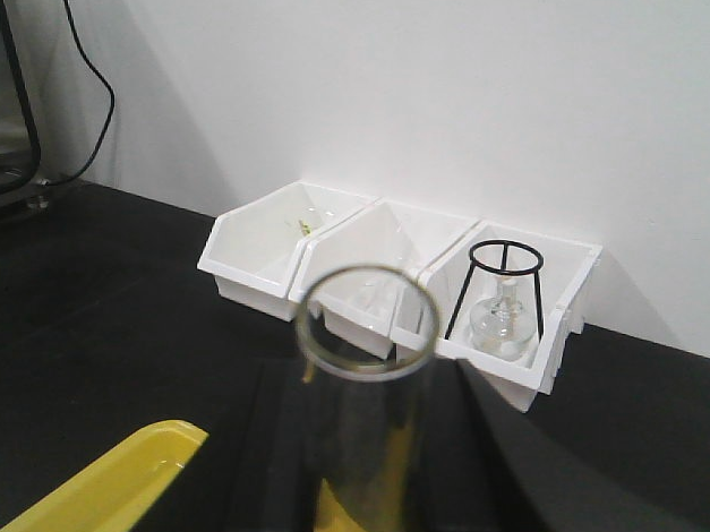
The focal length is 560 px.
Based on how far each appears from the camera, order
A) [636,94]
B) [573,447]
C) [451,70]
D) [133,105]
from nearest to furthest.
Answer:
[573,447], [636,94], [451,70], [133,105]

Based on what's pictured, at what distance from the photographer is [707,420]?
591 millimetres

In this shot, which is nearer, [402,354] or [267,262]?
[402,354]

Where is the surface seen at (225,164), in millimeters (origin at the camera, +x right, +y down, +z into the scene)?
(-232, -183, 1004)

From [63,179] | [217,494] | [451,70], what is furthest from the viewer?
[63,179]

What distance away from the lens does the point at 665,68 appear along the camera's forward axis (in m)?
0.588

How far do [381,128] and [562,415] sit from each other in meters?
0.449

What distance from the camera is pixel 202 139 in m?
1.012

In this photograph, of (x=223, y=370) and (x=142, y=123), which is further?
(x=142, y=123)

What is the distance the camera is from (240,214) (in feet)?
2.660

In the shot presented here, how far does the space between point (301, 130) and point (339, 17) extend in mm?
183

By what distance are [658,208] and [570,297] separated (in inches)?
6.59

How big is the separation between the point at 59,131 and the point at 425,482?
1.357m

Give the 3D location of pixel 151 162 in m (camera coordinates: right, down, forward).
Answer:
(-0.405, -0.207, 1.115)

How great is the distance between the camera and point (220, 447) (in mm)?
90

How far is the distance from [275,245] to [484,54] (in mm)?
414

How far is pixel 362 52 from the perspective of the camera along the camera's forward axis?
76.8 cm

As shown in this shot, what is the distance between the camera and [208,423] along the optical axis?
59.1 centimetres

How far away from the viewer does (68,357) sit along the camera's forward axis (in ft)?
2.278

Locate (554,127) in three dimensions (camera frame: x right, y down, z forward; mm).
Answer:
(240, -167, 672)

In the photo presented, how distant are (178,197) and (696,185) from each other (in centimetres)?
88.2

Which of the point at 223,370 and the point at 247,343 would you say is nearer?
the point at 223,370

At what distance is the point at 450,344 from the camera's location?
596mm
